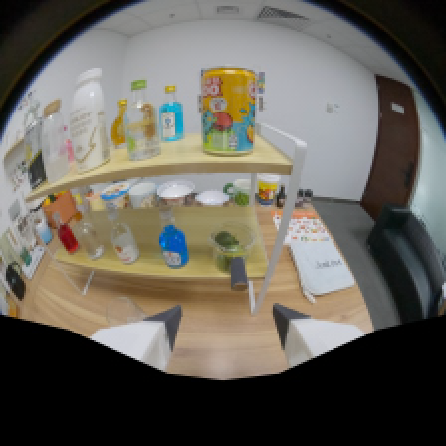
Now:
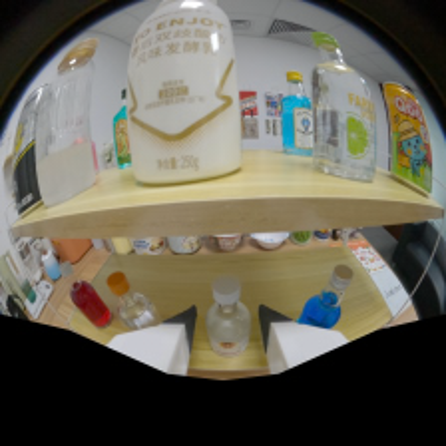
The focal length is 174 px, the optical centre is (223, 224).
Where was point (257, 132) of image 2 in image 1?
hidden
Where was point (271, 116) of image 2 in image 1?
hidden
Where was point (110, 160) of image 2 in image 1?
hidden
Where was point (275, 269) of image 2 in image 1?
[179, 218]
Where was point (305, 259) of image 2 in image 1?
[206, 213]
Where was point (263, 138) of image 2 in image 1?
hidden
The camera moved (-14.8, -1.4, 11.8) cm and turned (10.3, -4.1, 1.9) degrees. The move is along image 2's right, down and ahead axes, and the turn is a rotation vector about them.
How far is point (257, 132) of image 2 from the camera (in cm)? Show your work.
In image 1: hidden, so can't triangulate
Depth by eye ≈ 161.0 cm
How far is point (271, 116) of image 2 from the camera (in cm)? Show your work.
In image 1: hidden, so can't triangulate
Depth by eye ≈ 151.5 cm
